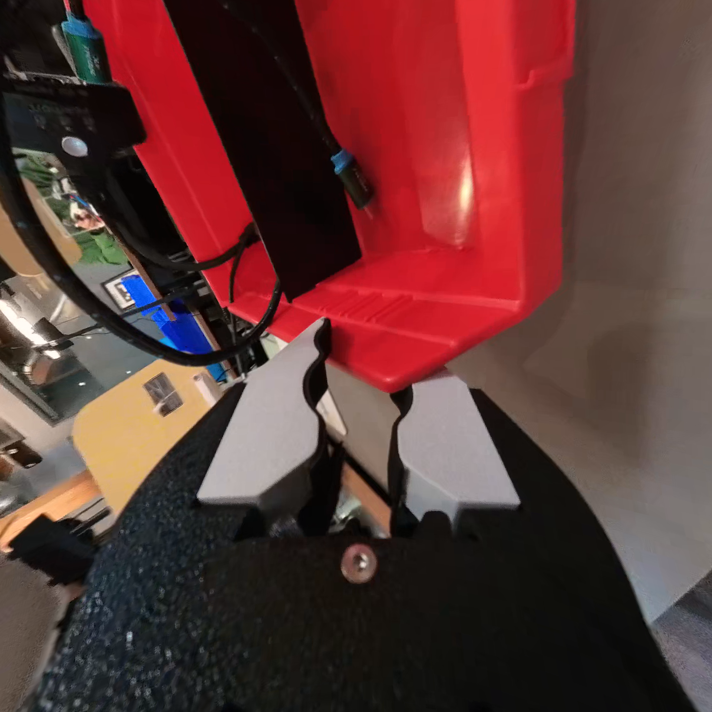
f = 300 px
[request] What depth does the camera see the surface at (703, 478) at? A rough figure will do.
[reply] Roughly 13 cm
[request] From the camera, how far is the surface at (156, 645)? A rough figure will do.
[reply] Roughly 4 cm
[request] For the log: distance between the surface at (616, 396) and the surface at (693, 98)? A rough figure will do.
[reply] Roughly 12 cm
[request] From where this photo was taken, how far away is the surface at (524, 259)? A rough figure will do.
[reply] Roughly 9 cm
